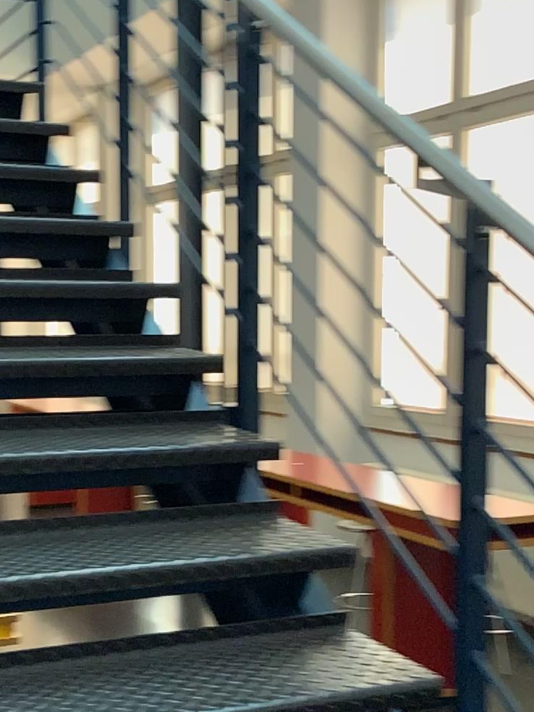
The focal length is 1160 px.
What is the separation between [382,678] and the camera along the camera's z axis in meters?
2.03

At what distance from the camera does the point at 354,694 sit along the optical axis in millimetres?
1955

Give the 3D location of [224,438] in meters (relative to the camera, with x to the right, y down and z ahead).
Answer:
(-0.09, 0.18, 2.46)

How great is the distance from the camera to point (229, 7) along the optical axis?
3.00 metres

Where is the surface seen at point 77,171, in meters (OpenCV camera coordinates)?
(-0.63, -0.61, 3.85)

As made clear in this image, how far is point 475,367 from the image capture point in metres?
1.99

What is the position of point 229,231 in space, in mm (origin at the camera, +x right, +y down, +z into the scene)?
(-95, -315, 2963)

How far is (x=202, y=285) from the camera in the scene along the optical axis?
3000mm

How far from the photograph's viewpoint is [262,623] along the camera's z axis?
222 centimetres

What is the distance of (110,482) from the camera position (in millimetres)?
2332

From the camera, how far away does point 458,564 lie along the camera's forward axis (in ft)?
6.65

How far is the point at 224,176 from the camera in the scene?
2995mm
